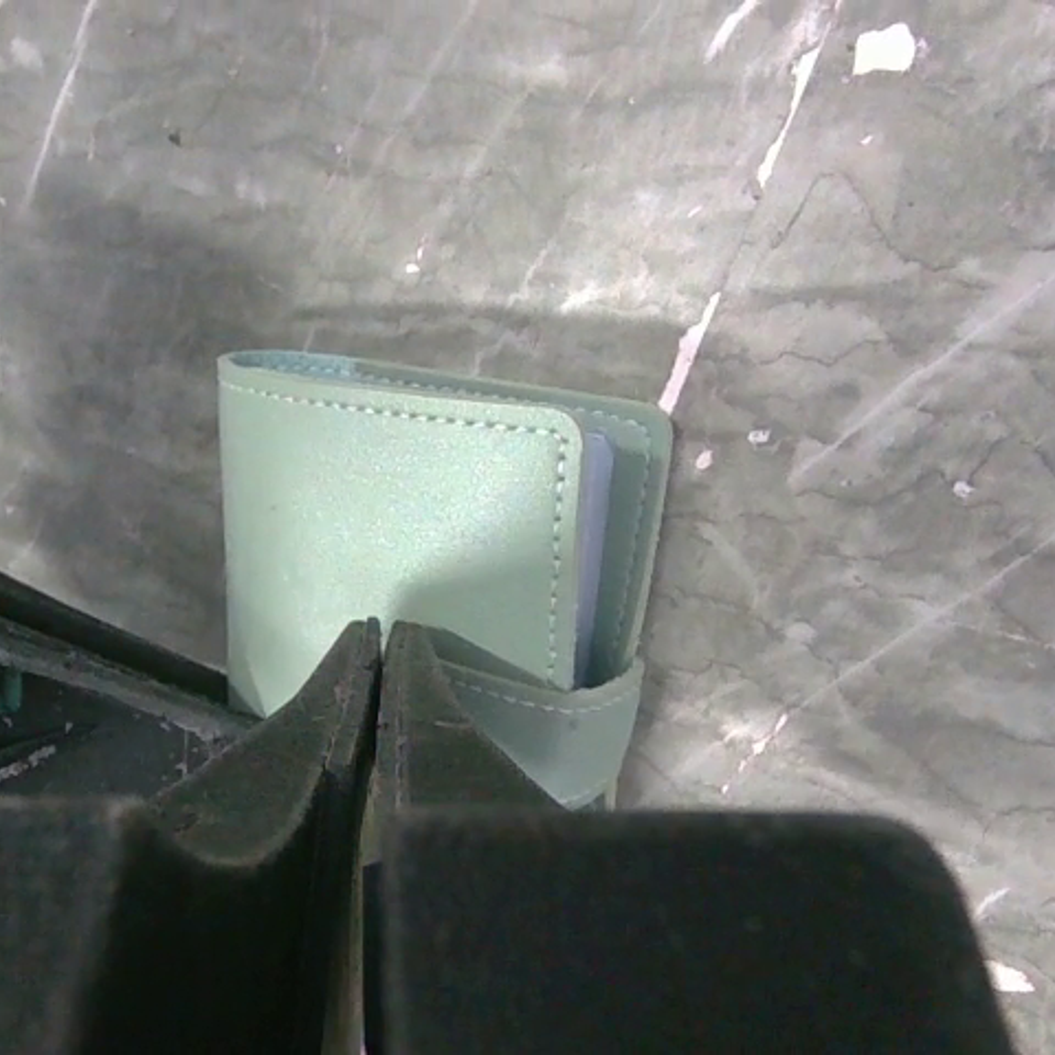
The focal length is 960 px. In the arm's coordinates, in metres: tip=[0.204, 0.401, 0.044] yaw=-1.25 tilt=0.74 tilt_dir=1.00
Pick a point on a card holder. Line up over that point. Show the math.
Card holder: at (398, 506)
Where the gripper would land: (480, 574)
Gap right in the picture ~ 0.000 m
Gap up in the picture ~ 0.021 m
Picture right, in the arm's axes = (cos(yaw), sin(yaw)) = (cos(-1.25), sin(-1.25)) = (0.315, -0.949)
Picture up, in the arm's axes = (-sin(yaw), cos(yaw)) = (0.949, 0.315)
Move = gap right * picture right + gap up * picture up = 0.000 * (0.315, -0.949) + 0.021 * (0.949, 0.315) = (0.020, 0.007) m
New position = tip + move = (0.204, 0.401) + (0.020, 0.007) = (0.224, 0.408) m
Length of the move = sqrt(0.020**2 + 0.007**2) = 0.021 m
Already lined up (within 0.02 m)? 0.021 >= 0.02, so no
